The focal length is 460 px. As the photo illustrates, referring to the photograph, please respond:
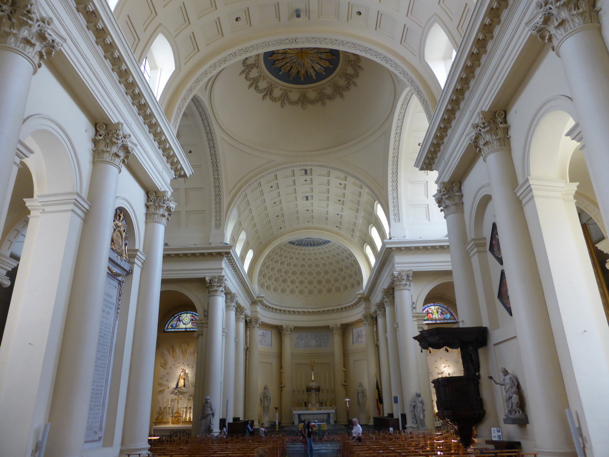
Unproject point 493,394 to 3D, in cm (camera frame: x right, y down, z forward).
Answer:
(418, 366, 1008)

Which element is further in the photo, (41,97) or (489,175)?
(489,175)

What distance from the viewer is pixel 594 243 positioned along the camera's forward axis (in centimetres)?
1272

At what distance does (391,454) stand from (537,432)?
95.0 inches

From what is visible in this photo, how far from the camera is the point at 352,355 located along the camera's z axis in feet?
106

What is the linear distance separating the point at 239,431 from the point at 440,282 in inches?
451

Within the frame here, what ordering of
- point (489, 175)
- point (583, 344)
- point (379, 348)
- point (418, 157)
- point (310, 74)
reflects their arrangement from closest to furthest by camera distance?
point (583, 344) < point (489, 175) < point (418, 157) < point (310, 74) < point (379, 348)

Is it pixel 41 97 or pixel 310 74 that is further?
pixel 310 74

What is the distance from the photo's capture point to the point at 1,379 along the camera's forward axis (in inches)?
281

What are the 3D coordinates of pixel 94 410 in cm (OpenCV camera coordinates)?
(-420, 363, 911)

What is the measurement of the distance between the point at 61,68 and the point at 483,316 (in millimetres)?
10142

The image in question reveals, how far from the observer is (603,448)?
21.0 ft

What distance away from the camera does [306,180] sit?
24.2 meters

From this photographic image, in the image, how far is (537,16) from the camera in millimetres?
7016

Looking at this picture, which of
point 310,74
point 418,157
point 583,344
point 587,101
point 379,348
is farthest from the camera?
point 379,348

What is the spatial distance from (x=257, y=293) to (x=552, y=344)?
23.8m

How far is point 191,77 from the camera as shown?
13.0 m

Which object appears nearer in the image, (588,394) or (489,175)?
(588,394)

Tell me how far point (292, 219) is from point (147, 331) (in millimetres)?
18243

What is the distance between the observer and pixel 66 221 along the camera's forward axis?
830cm

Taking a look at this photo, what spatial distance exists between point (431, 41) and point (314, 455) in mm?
13462

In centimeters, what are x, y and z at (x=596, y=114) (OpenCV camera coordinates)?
(367, -143, 572)

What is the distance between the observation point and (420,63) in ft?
41.1
